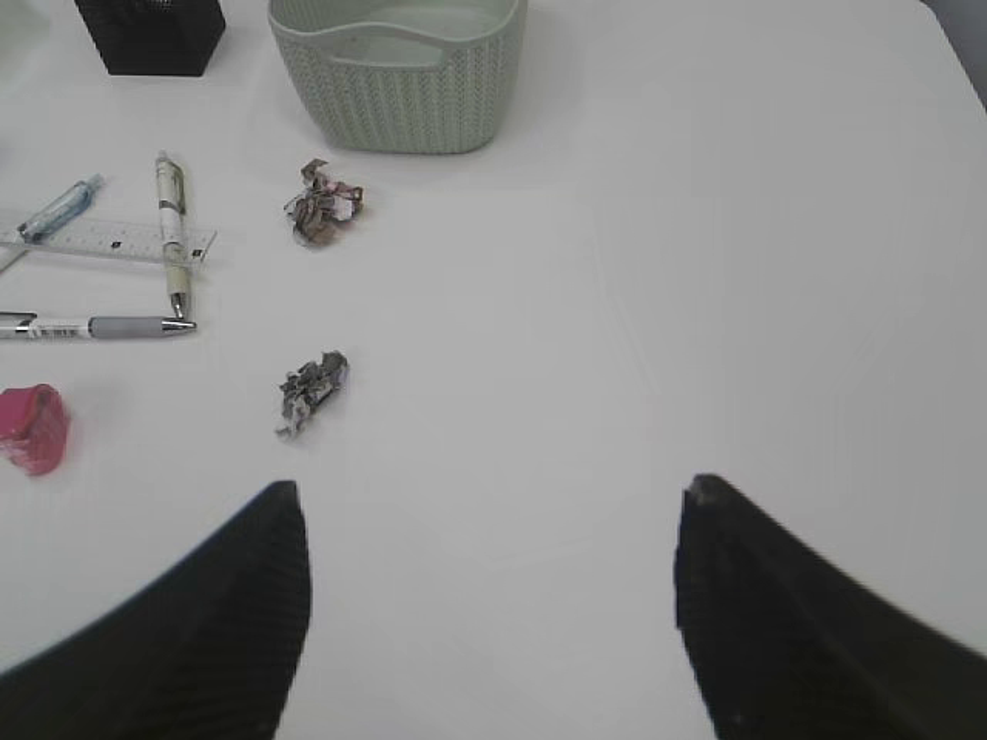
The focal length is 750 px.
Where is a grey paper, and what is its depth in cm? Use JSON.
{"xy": [312, 389], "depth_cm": 38.5}
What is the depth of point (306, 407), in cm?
38.2
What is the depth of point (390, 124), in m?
0.485
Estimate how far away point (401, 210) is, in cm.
48.4
